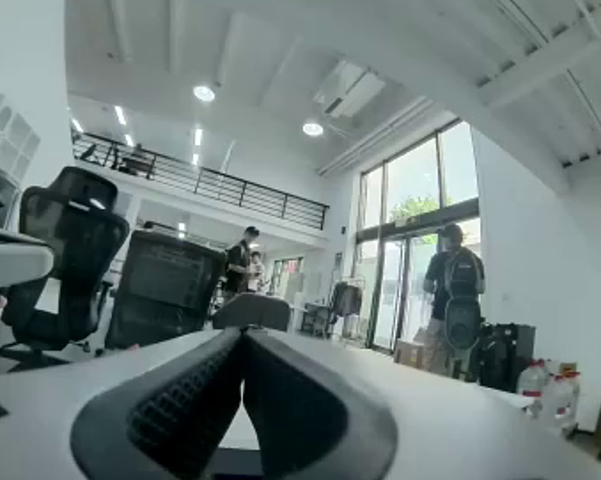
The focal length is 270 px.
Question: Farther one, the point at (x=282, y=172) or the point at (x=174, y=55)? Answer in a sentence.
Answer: Seen from the camera, of the point at (x=282, y=172) and the point at (x=174, y=55) the further one is the point at (x=282, y=172).

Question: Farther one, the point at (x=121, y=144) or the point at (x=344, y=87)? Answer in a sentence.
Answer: Seen from the camera, of the point at (x=121, y=144) and the point at (x=344, y=87) the further one is the point at (x=121, y=144).

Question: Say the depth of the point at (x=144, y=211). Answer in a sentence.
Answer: From where the picture was taken, the point at (x=144, y=211) is about 654 cm away.

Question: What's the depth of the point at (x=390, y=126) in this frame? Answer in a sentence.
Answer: The range from the camera to the point at (x=390, y=126) is 578 cm.

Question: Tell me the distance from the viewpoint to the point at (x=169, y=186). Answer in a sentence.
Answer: The z-distance from the camera to the point at (x=169, y=186) is 618 cm.

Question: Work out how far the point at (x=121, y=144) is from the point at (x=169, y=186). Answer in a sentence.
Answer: The direct distance between the point at (x=121, y=144) and the point at (x=169, y=186) works out to 207 cm.

